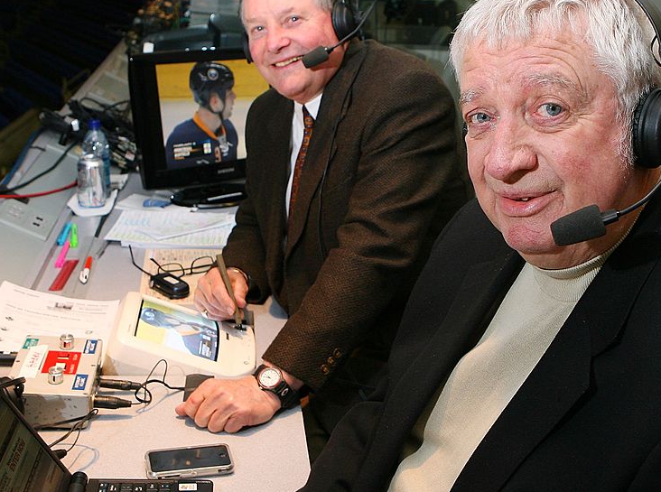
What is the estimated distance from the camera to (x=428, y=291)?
127 cm

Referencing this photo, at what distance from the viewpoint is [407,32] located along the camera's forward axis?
3422mm

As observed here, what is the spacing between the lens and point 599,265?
972 millimetres

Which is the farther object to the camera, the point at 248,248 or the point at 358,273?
the point at 248,248

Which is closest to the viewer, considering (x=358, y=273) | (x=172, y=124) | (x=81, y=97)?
(x=358, y=273)

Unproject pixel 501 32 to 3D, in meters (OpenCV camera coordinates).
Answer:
(0.20, -0.25, 0.93)

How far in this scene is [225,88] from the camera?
7.85ft

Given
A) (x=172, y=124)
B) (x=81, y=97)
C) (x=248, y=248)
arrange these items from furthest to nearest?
1. (x=81, y=97)
2. (x=172, y=124)
3. (x=248, y=248)

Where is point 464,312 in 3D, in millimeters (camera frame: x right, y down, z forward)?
(193, 96, 1145)

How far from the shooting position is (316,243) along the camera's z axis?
1790 mm

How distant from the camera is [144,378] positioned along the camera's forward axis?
1487 mm

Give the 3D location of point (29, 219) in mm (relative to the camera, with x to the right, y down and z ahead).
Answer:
(-806, -70, 2196)

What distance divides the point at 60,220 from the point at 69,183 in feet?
0.95

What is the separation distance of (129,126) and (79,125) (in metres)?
0.16

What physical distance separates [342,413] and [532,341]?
69cm

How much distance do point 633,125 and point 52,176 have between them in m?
2.03

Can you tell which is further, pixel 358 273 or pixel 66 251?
pixel 66 251

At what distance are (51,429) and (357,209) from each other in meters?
0.72

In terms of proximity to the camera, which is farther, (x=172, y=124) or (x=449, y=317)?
(x=172, y=124)

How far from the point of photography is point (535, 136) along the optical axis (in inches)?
36.3

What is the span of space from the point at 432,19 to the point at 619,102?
2633 mm

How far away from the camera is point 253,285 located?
1.85 m

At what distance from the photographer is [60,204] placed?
2359 mm
